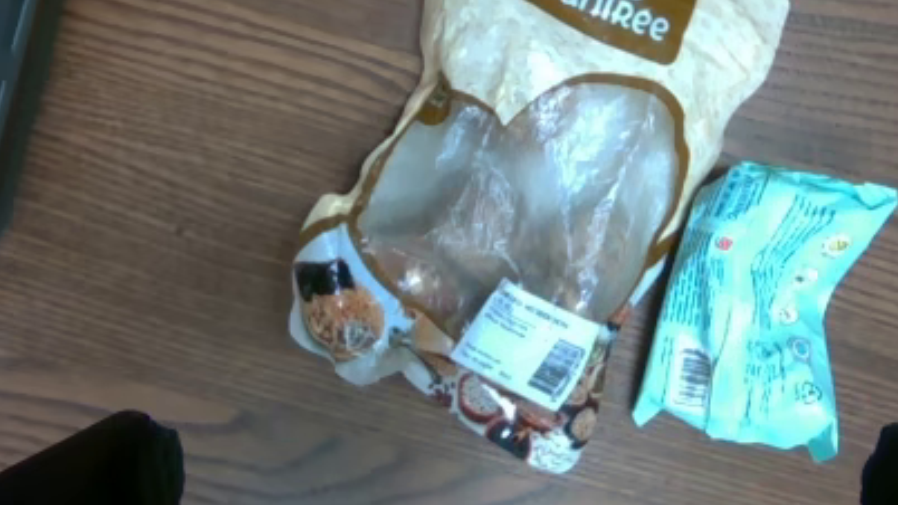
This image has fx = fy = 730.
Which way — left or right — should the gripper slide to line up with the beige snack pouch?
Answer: left
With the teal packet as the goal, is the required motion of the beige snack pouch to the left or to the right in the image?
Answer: right
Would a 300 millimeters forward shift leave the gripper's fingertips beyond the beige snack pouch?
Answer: Yes.
